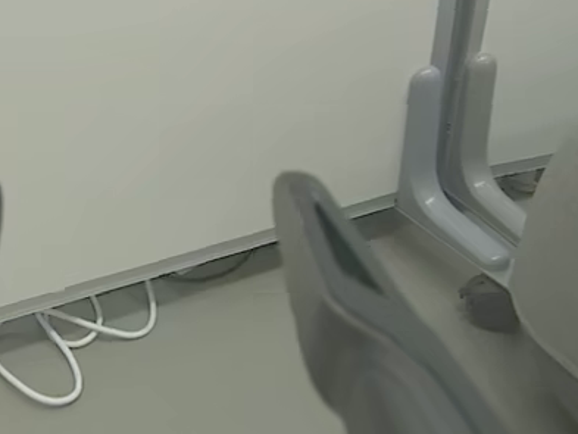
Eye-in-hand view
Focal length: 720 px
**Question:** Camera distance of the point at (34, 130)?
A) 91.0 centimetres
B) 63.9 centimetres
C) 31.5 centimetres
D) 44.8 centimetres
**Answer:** B) 63.9 centimetres

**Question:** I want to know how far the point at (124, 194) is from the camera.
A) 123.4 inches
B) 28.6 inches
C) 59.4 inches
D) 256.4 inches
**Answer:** B) 28.6 inches

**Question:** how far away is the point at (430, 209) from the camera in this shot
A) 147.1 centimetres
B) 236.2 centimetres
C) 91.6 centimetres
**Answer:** C) 91.6 centimetres

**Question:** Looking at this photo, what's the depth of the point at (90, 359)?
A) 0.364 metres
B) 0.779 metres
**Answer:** B) 0.779 metres

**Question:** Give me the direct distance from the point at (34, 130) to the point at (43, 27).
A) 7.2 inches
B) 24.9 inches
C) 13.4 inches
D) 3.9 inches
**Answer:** D) 3.9 inches

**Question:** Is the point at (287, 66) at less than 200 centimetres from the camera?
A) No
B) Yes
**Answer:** B) Yes

